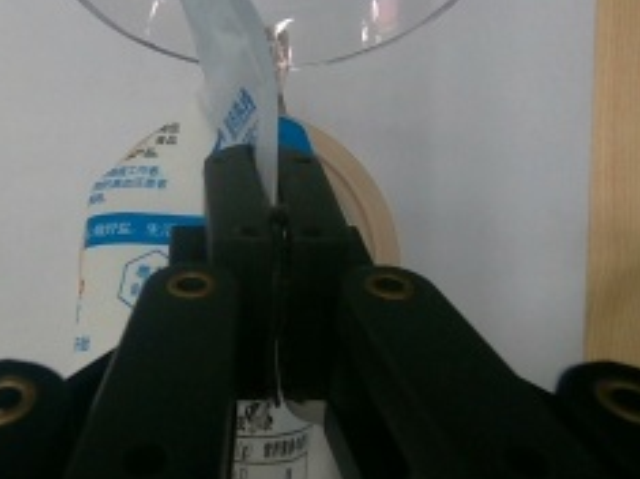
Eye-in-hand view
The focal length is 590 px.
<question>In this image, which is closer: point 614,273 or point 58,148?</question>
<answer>Point 58,148</answer>
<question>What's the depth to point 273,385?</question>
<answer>~4 inches</answer>
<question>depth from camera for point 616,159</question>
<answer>~11 inches</answer>
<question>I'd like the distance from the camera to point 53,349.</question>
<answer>~9 inches</answer>
